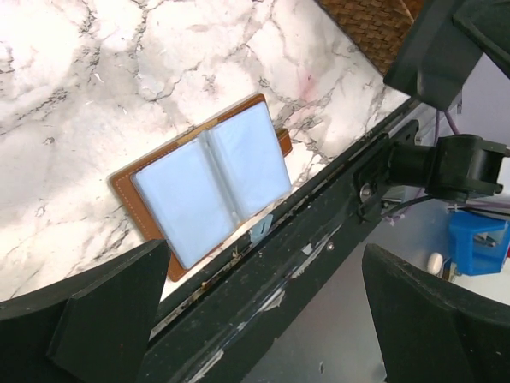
Looking at the image, does the brown woven basket at x=377, y=25 sit to the right of the end effector? Write 1 for yes and 0 for no.
Answer: 1
If the gripper moves 0.7m in the direction it points, is it still short of the brown woven basket at x=377, y=25, or not? Write 1 for yes and 0 for no.
Answer: 0
